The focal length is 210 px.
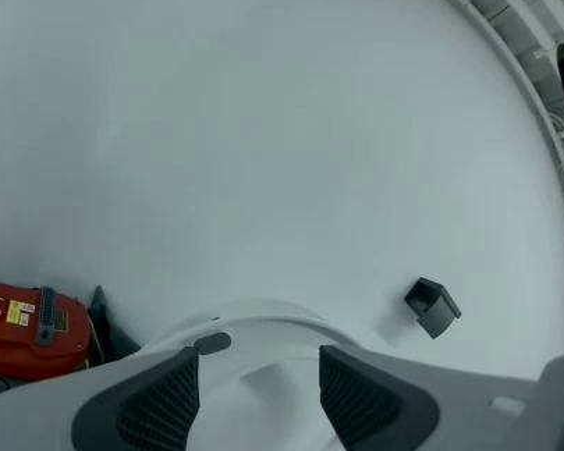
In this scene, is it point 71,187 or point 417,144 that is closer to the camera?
point 71,187

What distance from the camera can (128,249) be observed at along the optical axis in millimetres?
536

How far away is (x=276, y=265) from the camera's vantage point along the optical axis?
601 millimetres

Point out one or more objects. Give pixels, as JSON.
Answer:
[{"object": "toilet seat", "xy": [262, 430]}]

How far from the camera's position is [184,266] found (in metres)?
0.56

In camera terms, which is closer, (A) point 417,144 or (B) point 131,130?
(B) point 131,130

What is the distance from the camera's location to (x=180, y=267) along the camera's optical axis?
560mm

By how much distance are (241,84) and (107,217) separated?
1.915 ft

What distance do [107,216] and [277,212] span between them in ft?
1.72

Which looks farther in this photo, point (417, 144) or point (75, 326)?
point (417, 144)

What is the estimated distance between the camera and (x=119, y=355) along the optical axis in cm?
40.0

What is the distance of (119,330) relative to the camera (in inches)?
16.91

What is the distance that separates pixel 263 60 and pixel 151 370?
0.80 metres

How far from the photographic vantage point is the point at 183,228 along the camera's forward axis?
56.3 centimetres

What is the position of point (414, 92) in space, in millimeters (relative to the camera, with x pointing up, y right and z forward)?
(505, 499, 671)

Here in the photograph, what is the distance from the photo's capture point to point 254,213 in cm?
59.3

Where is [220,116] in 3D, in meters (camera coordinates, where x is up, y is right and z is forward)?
(0.329, -0.176, 0.580)

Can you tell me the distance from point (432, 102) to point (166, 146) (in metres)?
0.96
